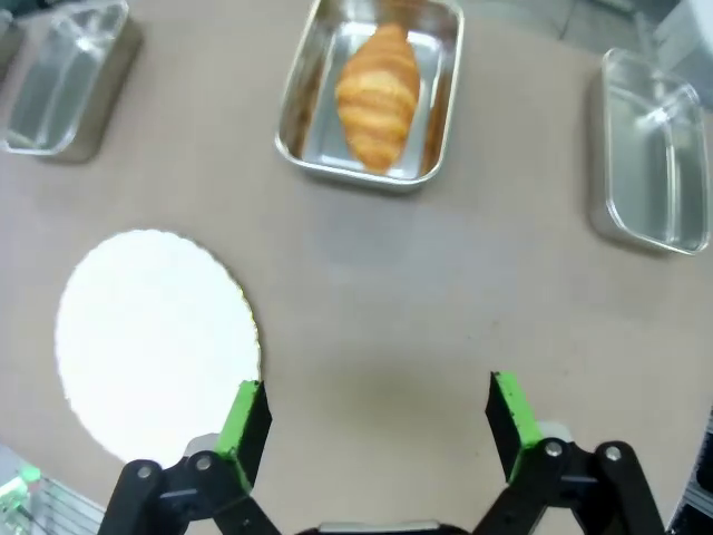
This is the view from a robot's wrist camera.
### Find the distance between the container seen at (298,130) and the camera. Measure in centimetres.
32.0

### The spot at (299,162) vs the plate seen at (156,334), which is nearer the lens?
spot at (299,162)

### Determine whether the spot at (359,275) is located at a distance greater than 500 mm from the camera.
No.

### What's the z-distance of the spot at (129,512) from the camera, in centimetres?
7.5

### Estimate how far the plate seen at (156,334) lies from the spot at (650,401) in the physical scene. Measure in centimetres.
47.4

